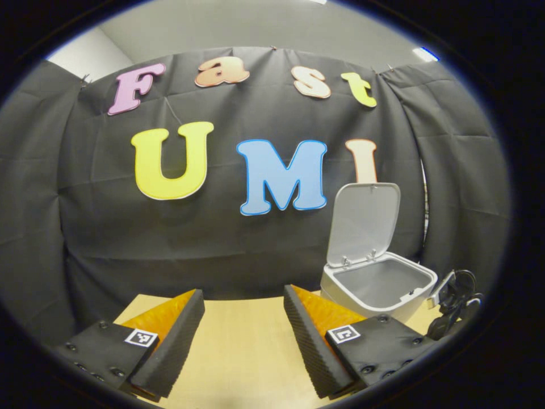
depth of point (x=214, y=241) (cm): 59.1
range to point (x=300, y=184) (cm): 61.0
distance camera to point (x=319, y=241) (cm): 65.5
lens-to-point (x=101, y=282) distance (cm): 48.0
